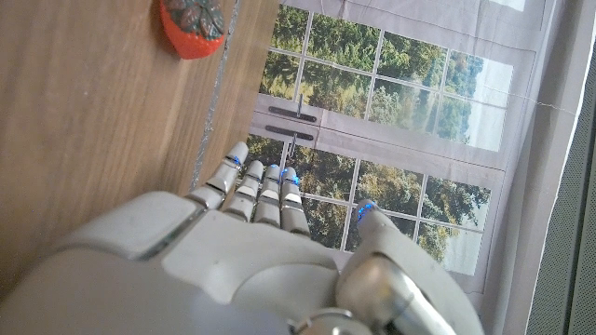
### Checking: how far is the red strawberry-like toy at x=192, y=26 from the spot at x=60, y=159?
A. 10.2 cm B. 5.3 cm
A. 10.2 cm

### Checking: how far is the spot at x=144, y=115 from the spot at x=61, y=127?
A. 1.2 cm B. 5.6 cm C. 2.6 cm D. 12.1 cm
B. 5.6 cm

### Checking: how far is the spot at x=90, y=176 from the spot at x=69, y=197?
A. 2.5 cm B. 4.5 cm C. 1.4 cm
C. 1.4 cm

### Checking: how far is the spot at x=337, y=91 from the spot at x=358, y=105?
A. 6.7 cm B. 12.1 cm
A. 6.7 cm

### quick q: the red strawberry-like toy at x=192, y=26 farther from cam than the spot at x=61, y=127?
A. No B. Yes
B. Yes

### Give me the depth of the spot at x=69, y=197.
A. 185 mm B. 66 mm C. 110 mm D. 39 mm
C. 110 mm

